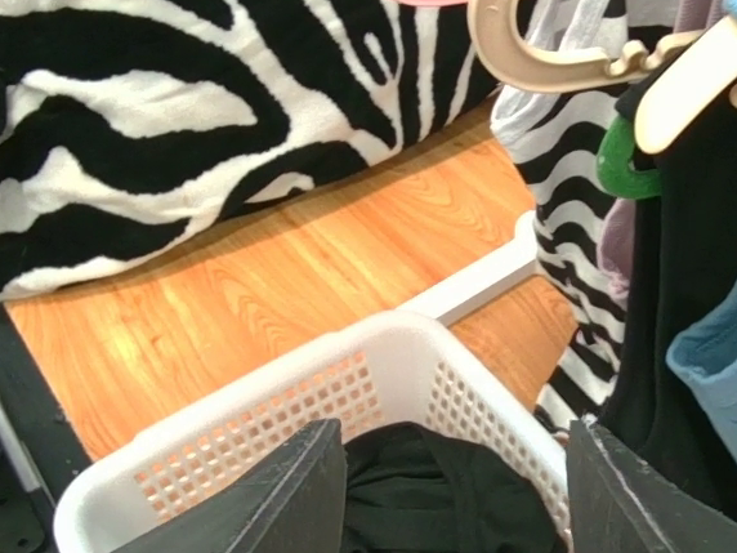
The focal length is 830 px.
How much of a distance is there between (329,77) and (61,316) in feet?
1.009

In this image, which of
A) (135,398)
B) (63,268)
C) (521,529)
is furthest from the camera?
(63,268)

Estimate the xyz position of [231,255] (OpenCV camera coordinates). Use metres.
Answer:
(-0.121, -0.017, 0.772)

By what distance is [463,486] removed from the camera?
0.483 metres

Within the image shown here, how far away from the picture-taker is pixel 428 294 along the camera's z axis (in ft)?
2.257

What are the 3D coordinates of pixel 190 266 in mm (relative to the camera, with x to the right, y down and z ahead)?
(-157, -8, 767)

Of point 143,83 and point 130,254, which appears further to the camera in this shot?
point 130,254

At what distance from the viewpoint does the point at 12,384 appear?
0.698 meters

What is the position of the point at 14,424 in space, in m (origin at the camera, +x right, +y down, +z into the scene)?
(-0.274, 0.117, 0.671)

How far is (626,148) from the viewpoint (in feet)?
0.913

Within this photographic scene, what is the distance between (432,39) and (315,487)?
26.94 inches

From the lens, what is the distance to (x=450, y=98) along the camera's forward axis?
79.8 cm

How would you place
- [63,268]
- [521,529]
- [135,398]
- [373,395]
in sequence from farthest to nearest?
[63,268]
[135,398]
[373,395]
[521,529]

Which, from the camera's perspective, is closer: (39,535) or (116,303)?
(39,535)

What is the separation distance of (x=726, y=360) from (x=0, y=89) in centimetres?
59.6

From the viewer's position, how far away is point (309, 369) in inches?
21.44

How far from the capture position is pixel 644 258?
1.074 feet

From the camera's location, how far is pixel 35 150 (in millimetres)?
710

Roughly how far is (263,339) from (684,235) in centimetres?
45.1

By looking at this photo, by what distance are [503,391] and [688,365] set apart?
0.569ft

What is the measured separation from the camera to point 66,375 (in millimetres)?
697

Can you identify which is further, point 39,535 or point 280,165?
point 280,165

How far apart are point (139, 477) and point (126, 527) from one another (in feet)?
0.104
